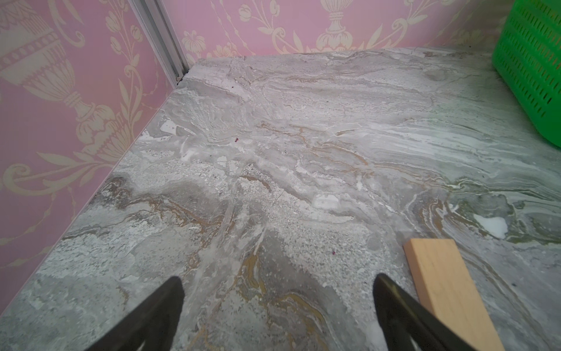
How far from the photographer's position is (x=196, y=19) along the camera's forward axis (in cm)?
36.3

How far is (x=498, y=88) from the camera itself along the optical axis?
25.2 centimetres

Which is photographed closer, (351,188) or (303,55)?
(351,188)

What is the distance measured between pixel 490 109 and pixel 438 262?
0.709 feet

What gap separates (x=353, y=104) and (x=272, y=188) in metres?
0.16

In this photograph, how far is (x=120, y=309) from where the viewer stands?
0.15 metres

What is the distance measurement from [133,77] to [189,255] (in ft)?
1.06

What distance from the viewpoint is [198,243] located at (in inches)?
6.70

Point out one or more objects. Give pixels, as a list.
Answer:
- green basket [533, 76]

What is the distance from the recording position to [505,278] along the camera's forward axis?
0.13 metres

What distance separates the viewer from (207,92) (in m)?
0.32

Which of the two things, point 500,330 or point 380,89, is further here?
point 380,89

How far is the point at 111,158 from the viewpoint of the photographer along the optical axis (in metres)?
0.30

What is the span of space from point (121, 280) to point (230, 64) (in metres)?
0.35

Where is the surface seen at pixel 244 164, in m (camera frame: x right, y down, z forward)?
(-0.037, -0.008, 0.218)

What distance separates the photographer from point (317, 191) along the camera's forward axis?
189 millimetres

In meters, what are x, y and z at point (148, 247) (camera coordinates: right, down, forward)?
(-0.113, 0.061, 0.172)

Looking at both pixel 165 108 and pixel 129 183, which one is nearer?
pixel 129 183
